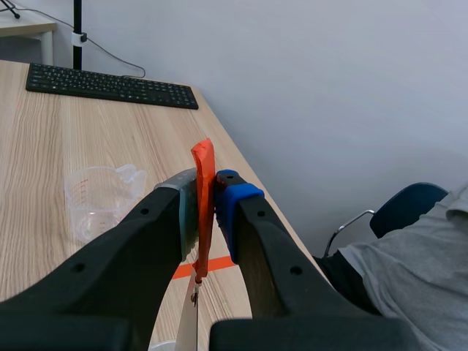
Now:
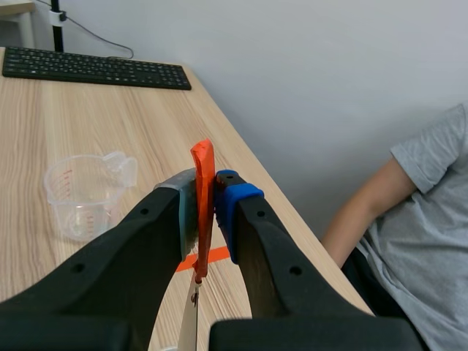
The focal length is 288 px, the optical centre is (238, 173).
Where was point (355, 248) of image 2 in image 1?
[350, 267]
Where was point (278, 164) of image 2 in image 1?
[277, 182]
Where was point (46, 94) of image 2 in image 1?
[64, 108]
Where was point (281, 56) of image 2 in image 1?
[283, 82]
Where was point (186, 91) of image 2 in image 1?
[193, 110]
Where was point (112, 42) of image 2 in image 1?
[126, 61]
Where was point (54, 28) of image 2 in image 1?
[74, 47]
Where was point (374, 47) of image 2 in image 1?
[370, 77]
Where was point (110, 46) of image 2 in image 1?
[124, 65]
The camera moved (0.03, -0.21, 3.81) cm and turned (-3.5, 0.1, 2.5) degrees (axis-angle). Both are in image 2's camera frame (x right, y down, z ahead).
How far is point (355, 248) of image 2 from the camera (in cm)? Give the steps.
Match in image 1: (350, 267)
Lens distortion: small
Corrected for the turn = (350, 267) rotated by (3.5, -0.1, -2.5) degrees = (351, 243)
Shift in y = 243 - 248 = -5 px, too small to triangulate
Estimated depth: about 71.9 cm
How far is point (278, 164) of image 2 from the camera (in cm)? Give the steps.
Match in image 1: (277, 182)
Lens distortion: small
Corrected for the turn = (277, 182) rotated by (3.5, -0.1, -2.5) degrees = (276, 163)
Shift in x = 276 - 278 = -2 px, too small to triangulate
Estimated depth: about 101.1 cm
